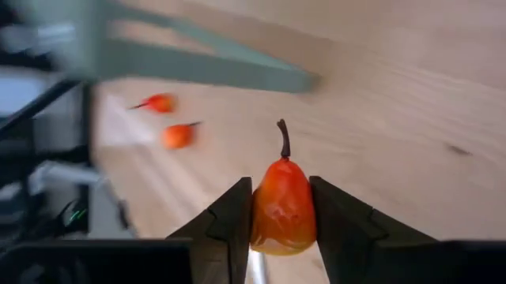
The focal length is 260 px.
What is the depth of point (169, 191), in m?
0.387
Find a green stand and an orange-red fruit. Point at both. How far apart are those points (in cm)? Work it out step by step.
Green stand: at (190, 58), depth ≈ 11.7 cm
Orange-red fruit: at (282, 206), depth ≈ 9.0 cm
Difference across the image ≈ 7.3 cm
Depth difference = 11.7 - 9.0 = 2.7 cm
Straight-line distance = sqrt(difference across the image^2 + depth difference^2) = sqrt(7.3^2 + 2.7^2) = 7.8 cm
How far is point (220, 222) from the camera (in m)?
0.066
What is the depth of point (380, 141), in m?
0.165
